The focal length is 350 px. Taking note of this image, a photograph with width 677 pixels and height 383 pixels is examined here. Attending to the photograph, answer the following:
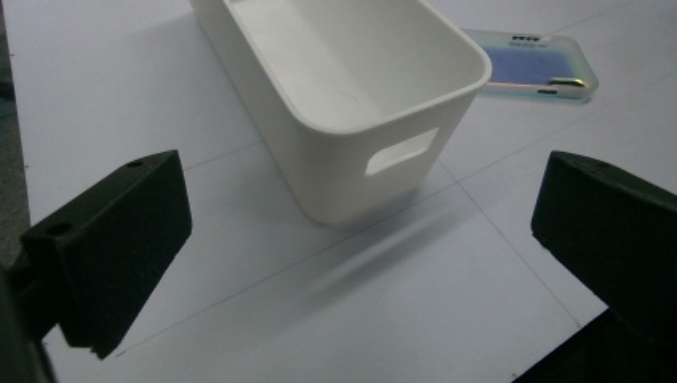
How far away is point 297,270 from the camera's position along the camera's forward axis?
0.198 m

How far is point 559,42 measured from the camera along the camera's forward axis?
1.071ft

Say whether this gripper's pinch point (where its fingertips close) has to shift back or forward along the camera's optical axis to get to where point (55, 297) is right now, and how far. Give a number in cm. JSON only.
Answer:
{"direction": "back", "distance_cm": 5.3}

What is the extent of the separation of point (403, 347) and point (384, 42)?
0.184 m

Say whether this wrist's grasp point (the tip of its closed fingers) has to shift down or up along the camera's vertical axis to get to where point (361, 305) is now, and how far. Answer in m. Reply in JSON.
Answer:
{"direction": "down", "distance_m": 0.067}

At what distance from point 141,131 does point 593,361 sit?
31.1 cm

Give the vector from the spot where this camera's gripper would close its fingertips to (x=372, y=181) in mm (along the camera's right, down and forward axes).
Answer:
(13, -1, 73)

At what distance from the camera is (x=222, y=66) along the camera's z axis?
0.284m

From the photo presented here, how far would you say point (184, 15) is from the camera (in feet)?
1.042

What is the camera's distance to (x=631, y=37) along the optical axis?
1.108ft

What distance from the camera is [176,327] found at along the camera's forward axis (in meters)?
0.178

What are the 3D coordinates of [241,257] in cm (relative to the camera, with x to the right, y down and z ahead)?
(-5.6, 3.8, 20.1)

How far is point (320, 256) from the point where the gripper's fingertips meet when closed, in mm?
106

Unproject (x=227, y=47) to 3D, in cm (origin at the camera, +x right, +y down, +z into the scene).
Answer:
(-7.0, -9.1, 21.7)

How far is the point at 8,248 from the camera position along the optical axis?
86.0 centimetres

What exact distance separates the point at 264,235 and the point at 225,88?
0.431ft

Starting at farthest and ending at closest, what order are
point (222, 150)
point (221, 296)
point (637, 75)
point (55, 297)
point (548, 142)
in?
point (637, 75), point (548, 142), point (222, 150), point (221, 296), point (55, 297)

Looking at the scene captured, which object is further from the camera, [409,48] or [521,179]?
[521,179]

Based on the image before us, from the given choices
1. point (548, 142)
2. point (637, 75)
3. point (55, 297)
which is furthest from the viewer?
point (637, 75)

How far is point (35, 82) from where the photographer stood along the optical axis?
0.863 ft

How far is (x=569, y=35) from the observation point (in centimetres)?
33.4

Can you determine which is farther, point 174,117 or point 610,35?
point 610,35

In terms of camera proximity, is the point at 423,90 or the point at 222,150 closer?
the point at 423,90

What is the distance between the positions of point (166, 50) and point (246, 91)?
12.7cm

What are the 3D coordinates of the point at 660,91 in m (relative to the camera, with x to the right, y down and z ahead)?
(0.278, -0.087, 0.298)

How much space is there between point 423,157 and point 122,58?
26.0 cm

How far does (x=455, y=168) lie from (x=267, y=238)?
0.137 metres
